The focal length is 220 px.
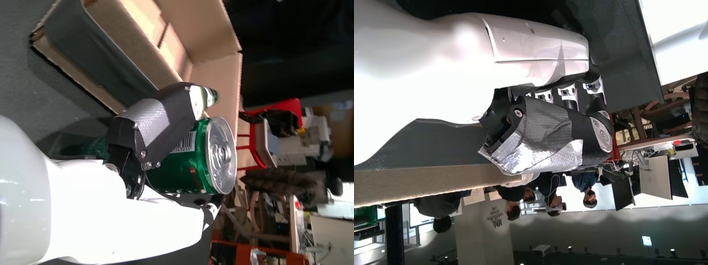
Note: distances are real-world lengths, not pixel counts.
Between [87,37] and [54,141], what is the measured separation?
88mm

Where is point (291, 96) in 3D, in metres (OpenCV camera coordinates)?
(1.546, -0.507, 2.962)

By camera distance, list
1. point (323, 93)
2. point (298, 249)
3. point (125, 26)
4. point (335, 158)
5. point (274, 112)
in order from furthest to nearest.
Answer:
point (335, 158) > point (323, 93) > point (274, 112) > point (298, 249) > point (125, 26)

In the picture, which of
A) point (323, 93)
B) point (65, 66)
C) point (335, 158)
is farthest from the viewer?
point (335, 158)

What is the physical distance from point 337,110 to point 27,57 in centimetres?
428.5

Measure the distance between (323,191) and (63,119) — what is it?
259.0 centimetres

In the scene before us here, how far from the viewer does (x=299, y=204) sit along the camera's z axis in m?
1.710

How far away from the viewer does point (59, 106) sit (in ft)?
0.603

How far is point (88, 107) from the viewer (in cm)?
20.8

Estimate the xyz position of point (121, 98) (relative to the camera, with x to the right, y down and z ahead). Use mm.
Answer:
(-53, -33, 204)

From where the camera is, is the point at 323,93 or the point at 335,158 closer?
the point at 323,93

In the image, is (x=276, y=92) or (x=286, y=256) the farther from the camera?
(x=276, y=92)

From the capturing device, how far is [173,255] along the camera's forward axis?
0.293 metres

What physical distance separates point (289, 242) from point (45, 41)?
5.862 feet

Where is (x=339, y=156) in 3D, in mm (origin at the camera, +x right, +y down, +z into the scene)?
(2950, 408, 3947)

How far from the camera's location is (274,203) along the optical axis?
2441 millimetres

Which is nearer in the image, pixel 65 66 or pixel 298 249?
pixel 65 66

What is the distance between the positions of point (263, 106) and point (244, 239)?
197.7cm

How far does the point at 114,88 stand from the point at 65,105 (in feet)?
0.147

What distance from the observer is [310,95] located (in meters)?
2.831

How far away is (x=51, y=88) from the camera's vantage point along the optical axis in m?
0.180

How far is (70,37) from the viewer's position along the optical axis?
15.2 centimetres

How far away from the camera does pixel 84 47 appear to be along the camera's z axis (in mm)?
157
